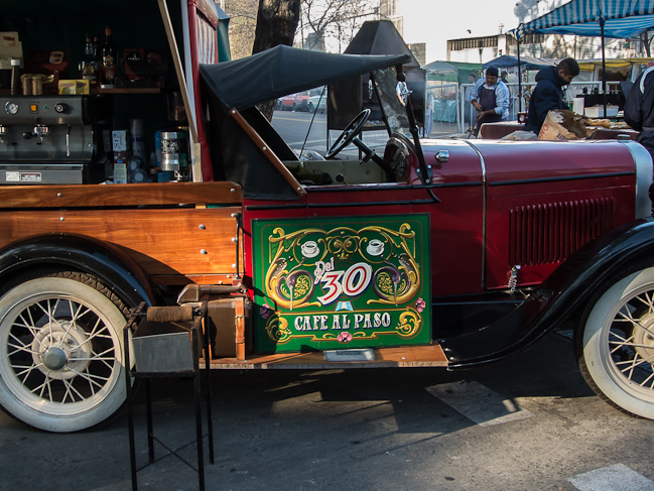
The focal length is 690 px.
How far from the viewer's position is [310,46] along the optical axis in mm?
39445

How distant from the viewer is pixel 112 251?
3419 mm

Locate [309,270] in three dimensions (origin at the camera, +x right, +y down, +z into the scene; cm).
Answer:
(-9, 13, 360)

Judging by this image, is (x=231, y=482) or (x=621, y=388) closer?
(x=231, y=482)

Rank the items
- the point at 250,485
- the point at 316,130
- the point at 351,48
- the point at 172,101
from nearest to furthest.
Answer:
1. the point at 250,485
2. the point at 172,101
3. the point at 351,48
4. the point at 316,130

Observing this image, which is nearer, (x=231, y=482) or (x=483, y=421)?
(x=231, y=482)

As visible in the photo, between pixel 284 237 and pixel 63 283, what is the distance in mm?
1133

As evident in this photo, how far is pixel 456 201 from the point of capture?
13.0 feet

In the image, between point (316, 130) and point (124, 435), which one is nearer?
point (124, 435)

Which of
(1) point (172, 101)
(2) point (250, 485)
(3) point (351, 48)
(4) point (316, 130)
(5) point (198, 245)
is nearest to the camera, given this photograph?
(2) point (250, 485)

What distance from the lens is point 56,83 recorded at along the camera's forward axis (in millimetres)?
4266

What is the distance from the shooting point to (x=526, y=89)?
20.3 m

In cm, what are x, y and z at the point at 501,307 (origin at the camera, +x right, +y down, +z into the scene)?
(102, 36, 415)

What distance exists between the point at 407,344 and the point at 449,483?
83 centimetres

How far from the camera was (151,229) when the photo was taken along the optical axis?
11.8 ft

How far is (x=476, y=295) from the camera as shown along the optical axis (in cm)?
413

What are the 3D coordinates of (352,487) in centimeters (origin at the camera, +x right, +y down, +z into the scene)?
(10, 104, 305)

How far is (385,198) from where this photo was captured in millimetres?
3663

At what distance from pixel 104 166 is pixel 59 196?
24.9 inches

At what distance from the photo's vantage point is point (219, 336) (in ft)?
11.4

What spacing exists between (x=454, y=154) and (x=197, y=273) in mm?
1635

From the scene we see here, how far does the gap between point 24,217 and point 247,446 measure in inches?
65.0

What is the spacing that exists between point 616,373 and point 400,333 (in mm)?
1098
